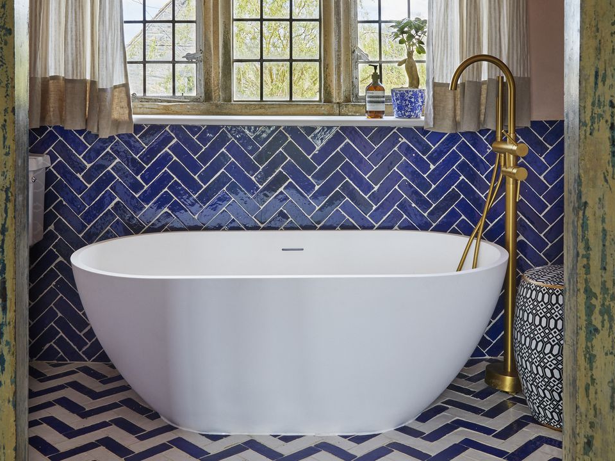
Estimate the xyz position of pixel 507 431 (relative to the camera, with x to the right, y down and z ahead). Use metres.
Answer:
(0.72, 0.72, 2.40)

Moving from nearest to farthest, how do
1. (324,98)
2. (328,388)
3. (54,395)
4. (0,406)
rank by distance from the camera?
1. (0,406)
2. (328,388)
3. (54,395)
4. (324,98)

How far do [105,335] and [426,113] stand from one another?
65.7 inches

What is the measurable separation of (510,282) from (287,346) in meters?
1.14

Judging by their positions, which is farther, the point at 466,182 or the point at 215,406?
the point at 466,182

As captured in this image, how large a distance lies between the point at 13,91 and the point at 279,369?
1400 millimetres

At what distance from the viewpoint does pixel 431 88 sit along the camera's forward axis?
2965mm

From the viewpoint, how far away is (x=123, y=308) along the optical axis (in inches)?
87.6

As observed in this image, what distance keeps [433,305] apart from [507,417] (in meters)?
0.64

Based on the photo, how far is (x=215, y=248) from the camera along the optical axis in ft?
9.94

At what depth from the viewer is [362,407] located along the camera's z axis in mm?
2306

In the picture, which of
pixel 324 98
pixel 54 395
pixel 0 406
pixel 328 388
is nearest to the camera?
pixel 0 406

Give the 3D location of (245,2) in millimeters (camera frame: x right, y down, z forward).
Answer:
(-321, -1170, 3426)

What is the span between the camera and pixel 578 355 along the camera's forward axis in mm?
1079

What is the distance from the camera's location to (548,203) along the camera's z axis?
10.2 ft

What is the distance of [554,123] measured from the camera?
3074mm

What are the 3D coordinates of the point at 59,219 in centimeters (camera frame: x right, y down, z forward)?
(-114, -5, 305)

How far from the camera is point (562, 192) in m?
3.04

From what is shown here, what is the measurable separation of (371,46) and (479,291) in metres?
1.63

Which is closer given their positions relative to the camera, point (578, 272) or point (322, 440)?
point (578, 272)

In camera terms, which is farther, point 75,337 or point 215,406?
point 75,337

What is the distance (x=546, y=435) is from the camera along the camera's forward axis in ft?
7.80

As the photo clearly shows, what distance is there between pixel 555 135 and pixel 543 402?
50.4 inches
